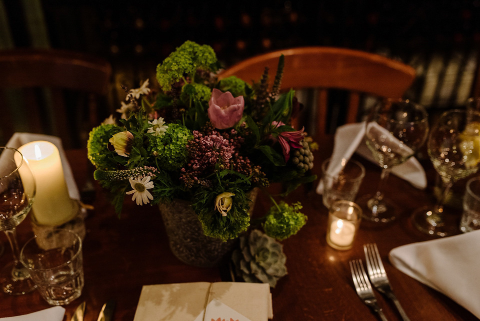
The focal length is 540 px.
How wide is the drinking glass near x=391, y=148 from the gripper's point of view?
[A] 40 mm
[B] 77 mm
B
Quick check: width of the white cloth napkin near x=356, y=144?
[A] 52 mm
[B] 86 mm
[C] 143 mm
C
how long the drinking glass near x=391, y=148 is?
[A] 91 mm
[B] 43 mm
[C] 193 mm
C
